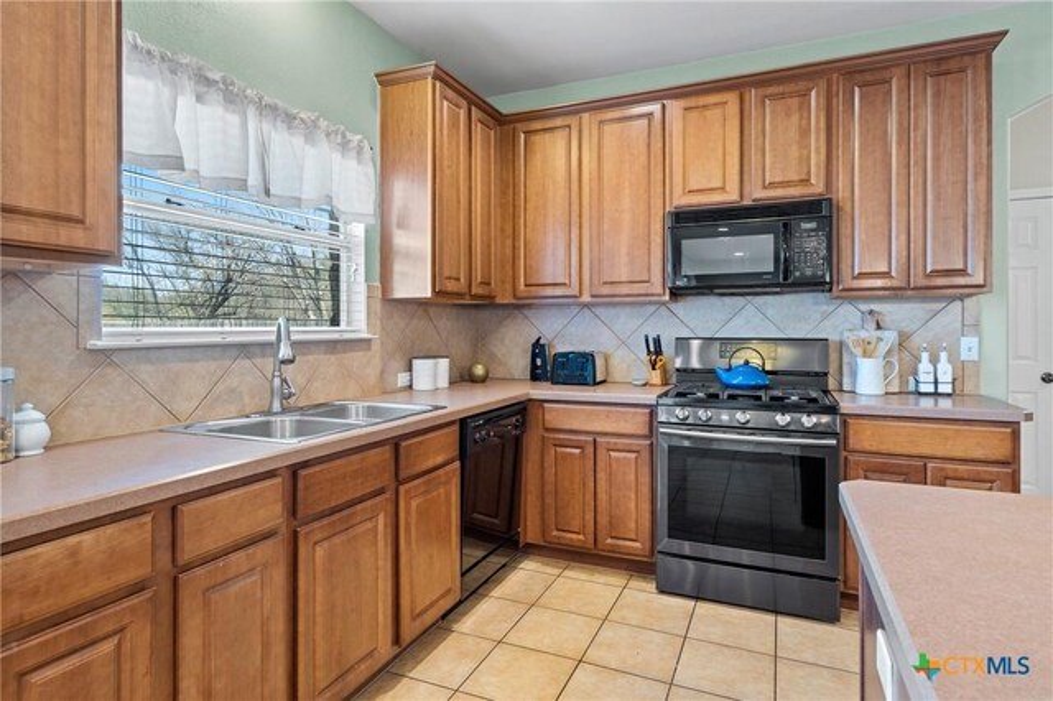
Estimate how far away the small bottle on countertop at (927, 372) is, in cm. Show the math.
Opposite edges: (926, 344), (926, 393)
Real span: about 23.8 cm
Span in the image = 393 - 344 = 49 px
Focal length: about 570 px
Depth = focal length * real span / span in the image = 570 * 23.8 / 49 = 276.9 cm
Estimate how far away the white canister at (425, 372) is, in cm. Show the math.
Opposite edges: (423, 357), (423, 390)
Real span: about 17.8 cm
Span in the image = 390 - 357 = 33 px
Depth = focal length * real span / span in the image = 570 * 17.8 / 33 = 307.5 cm
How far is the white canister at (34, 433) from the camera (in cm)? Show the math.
Opposite edges: (31, 403), (31, 456)
Real span: about 13.3 cm
Span in the image = 456 - 403 = 53 px
Depth = focal length * real span / span in the image = 570 * 13.3 / 53 = 143.0 cm
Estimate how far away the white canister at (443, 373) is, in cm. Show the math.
Opposite edges: (442, 356), (442, 389)
Real span: about 17.6 cm
Span in the image = 389 - 356 = 33 px
Depth = focal length * real span / span in the image = 570 * 17.6 / 33 = 304.0 cm
